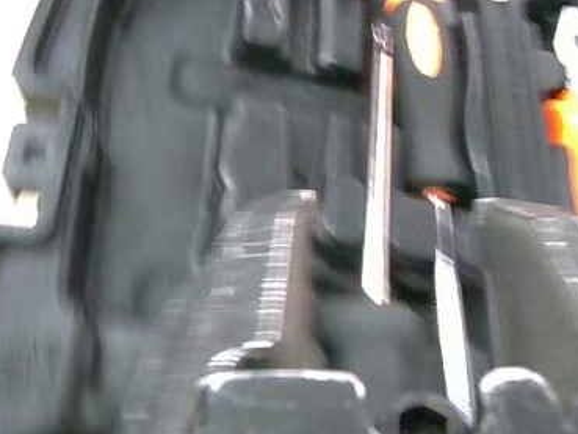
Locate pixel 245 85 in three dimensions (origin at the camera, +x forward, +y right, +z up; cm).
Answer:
(18.9, -1.3, 4.0)

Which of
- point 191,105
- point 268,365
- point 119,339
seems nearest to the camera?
point 268,365

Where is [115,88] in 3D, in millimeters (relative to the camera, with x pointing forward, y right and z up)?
(176, -48, 36)

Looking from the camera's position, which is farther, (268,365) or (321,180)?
(321,180)

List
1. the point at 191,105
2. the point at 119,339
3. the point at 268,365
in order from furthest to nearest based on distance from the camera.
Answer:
the point at 191,105 → the point at 119,339 → the point at 268,365

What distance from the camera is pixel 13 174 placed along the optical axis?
147 mm

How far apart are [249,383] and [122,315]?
9.5 centimetres

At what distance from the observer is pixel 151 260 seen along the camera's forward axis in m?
0.159

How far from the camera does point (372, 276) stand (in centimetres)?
15.9

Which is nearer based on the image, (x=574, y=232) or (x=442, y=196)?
(x=574, y=232)

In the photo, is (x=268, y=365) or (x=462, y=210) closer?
(x=268, y=365)

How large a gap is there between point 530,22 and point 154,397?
212 mm

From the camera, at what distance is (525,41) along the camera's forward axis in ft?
0.683

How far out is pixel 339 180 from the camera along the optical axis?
0.170 m

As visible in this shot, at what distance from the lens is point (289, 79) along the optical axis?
0.633ft

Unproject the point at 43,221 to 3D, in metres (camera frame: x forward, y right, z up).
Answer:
(0.145, -0.055, -0.001)

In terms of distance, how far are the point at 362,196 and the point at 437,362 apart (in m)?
0.049

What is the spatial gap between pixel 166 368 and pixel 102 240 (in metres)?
0.092

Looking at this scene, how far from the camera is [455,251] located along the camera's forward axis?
0.169 meters

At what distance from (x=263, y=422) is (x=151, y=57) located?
149 mm

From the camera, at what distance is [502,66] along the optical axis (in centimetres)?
19.9

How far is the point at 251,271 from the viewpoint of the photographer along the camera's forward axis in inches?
2.97

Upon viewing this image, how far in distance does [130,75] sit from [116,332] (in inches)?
2.96
